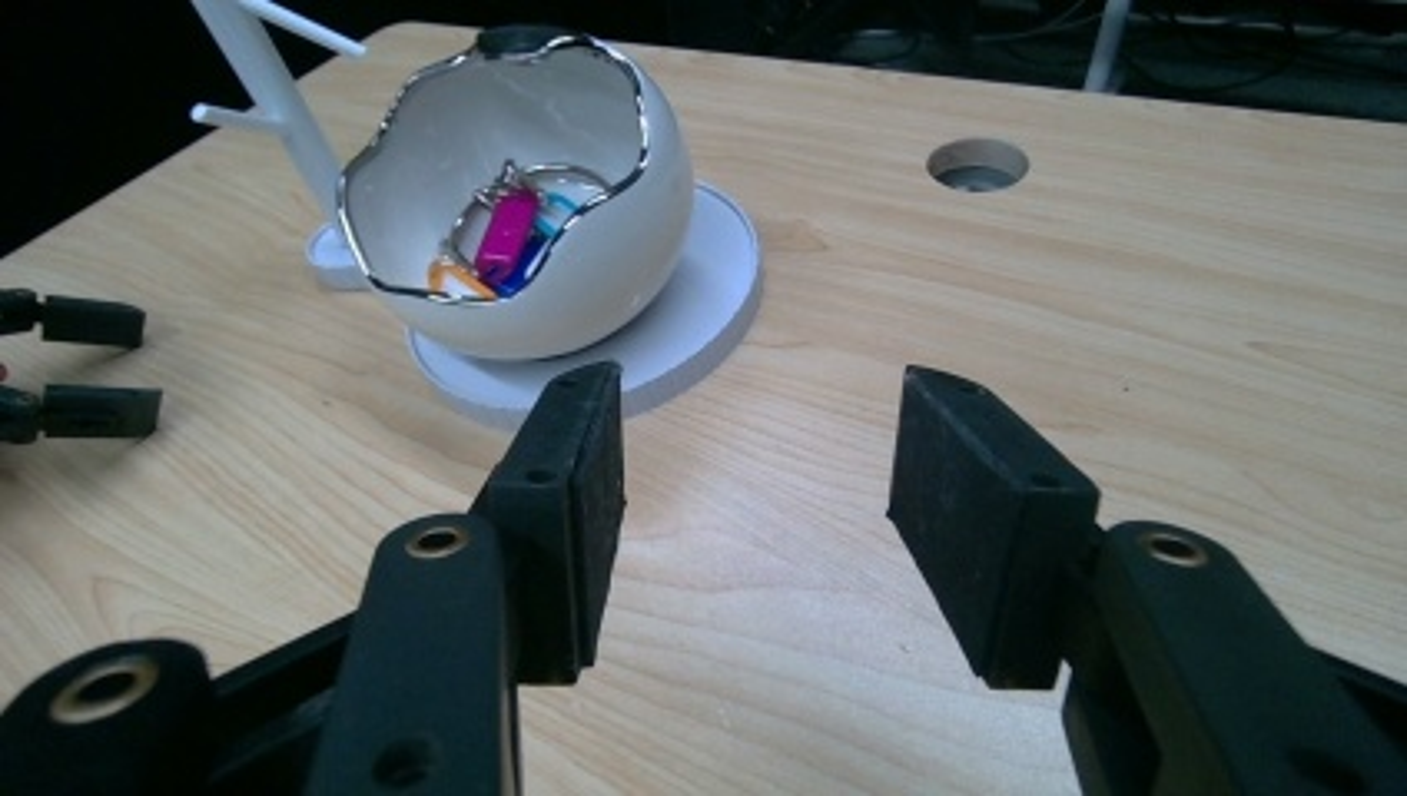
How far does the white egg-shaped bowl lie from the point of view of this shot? 31.2 cm
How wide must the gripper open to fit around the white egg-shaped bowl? 12.4 cm
